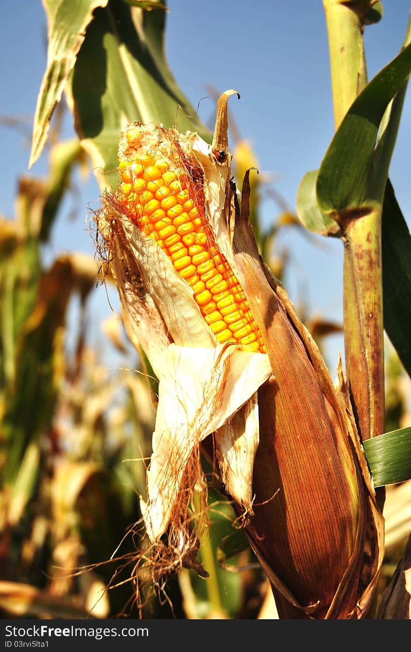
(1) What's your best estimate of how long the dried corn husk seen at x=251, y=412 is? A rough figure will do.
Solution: About 24 cm.
